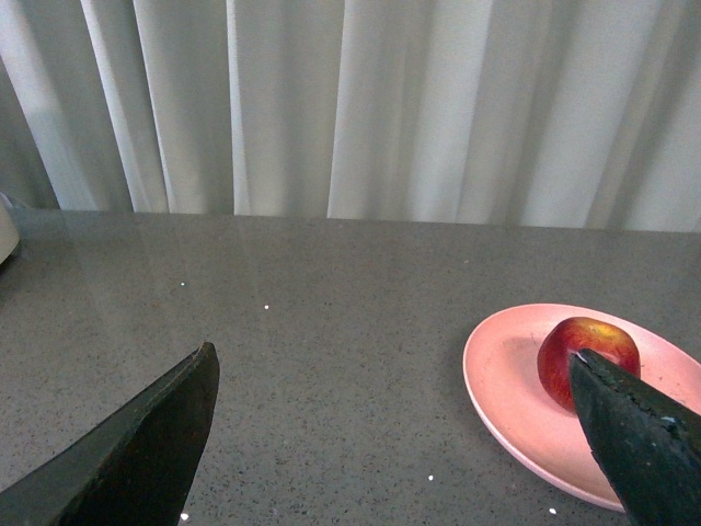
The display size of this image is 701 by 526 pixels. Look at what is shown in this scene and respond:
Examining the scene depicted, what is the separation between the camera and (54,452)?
348 millimetres

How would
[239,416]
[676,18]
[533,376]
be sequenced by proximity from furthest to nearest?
[676,18]
[533,376]
[239,416]

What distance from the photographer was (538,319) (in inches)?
18.50

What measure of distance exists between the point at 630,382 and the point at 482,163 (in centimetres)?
61.6

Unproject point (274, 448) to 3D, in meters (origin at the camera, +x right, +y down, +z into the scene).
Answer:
(-0.061, 0.145, 0.352)

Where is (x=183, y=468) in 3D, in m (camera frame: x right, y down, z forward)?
(-0.033, 0.039, 0.085)

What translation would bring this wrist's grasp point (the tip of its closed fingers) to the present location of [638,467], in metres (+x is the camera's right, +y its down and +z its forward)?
(0.044, 0.015, -0.023)

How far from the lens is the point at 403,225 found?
27.69 inches

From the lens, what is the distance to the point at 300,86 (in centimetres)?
62.1

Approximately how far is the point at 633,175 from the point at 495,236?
23.2cm

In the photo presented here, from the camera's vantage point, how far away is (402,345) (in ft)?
1.499

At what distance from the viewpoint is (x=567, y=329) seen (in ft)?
1.215

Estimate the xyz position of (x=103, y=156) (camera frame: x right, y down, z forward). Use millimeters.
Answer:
(-401, -184, 706)

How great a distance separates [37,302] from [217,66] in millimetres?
390

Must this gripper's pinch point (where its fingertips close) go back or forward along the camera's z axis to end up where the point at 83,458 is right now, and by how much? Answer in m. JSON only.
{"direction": "back", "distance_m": 0.036}

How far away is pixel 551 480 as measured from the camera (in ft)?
1.006

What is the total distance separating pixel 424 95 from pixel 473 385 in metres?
0.419

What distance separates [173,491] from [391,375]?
0.353m

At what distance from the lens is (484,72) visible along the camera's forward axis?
0.576 metres

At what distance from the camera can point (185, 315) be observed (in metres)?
0.501

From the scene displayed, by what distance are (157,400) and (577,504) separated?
344mm

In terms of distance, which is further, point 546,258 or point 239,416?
point 546,258

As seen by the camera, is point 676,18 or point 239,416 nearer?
point 239,416

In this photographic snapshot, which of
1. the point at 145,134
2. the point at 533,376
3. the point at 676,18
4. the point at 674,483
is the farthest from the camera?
the point at 145,134

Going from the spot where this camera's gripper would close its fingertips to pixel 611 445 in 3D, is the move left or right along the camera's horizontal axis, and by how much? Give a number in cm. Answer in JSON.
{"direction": "right", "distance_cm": 4.3}

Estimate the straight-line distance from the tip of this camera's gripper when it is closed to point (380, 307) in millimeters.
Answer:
413

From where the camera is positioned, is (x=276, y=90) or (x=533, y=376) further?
(x=276, y=90)
